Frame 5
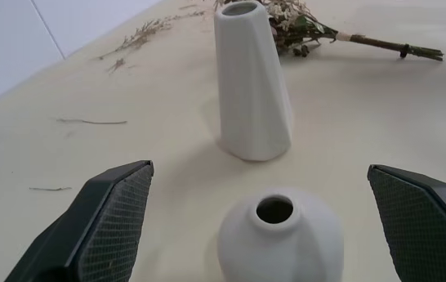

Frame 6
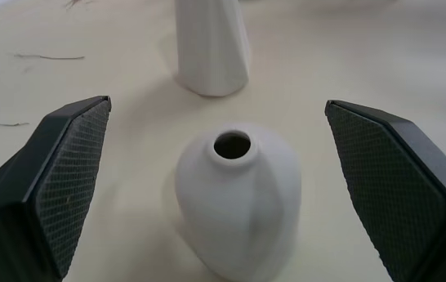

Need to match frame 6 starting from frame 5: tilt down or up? down
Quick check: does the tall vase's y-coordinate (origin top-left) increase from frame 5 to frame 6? no
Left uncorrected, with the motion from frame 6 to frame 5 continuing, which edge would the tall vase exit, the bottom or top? bottom
